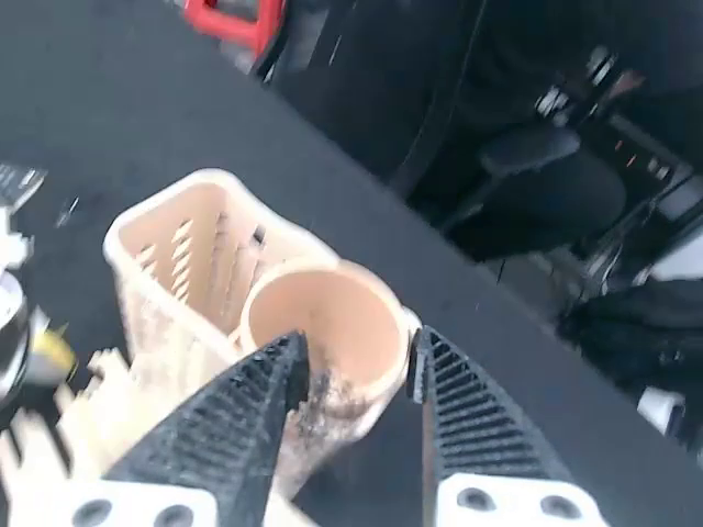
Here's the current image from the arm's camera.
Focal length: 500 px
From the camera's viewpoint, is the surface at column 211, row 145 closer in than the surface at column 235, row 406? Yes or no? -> no
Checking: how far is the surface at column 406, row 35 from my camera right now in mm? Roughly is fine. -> roughly 595 mm
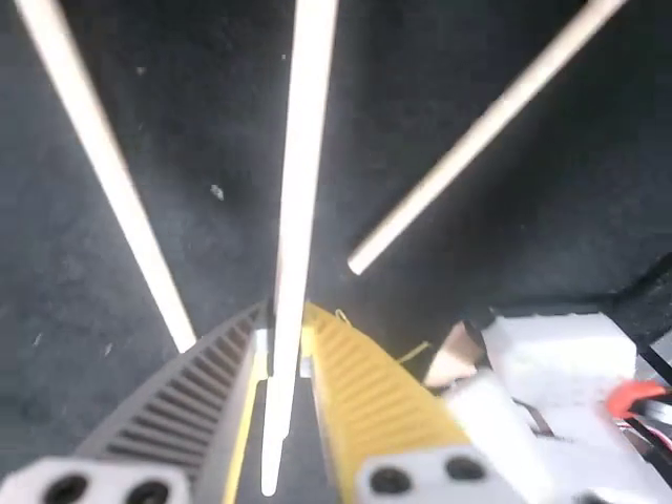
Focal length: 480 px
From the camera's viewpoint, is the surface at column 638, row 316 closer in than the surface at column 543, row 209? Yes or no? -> no
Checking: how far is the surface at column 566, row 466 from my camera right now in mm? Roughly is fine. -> roughly 156 mm
